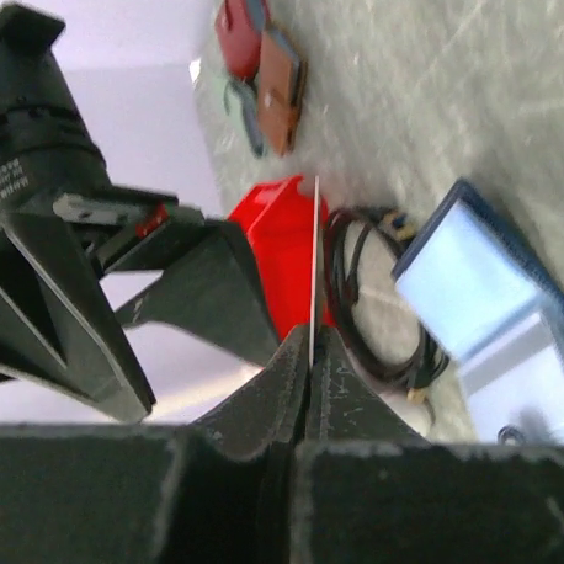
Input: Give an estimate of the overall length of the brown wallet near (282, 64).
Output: ~11.0 cm
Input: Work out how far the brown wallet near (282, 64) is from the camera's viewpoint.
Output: ~46.7 cm
